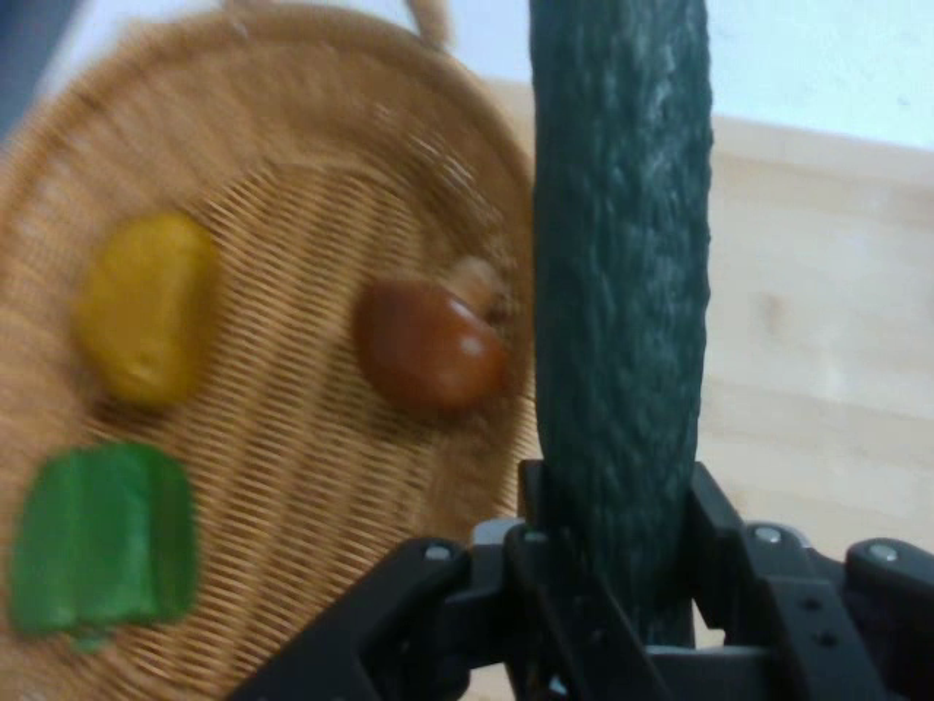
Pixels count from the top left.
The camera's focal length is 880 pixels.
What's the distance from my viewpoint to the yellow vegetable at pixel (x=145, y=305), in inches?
~15.6 inches.
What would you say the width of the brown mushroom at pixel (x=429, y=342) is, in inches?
~2.5 inches.
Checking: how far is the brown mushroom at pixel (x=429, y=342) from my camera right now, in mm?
~371 millimetres.
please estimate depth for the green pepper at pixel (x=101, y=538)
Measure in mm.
~366 millimetres.
